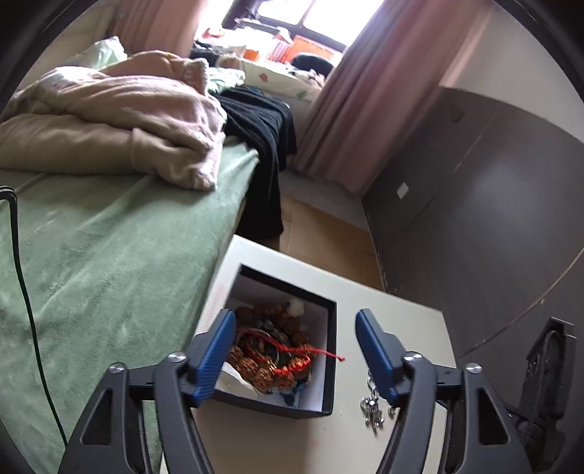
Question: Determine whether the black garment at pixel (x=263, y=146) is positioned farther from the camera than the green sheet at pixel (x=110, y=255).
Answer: yes

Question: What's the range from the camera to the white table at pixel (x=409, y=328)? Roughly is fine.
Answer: ~33 centimetres

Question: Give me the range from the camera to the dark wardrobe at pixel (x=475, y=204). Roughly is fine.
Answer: ~69 centimetres

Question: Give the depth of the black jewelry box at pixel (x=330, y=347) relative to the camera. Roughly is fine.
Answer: ~19 centimetres

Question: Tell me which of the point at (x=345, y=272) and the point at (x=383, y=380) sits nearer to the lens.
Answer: the point at (x=383, y=380)

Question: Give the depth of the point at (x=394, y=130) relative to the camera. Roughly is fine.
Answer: ~124 centimetres

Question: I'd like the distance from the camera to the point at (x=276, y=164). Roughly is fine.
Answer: ~71 centimetres

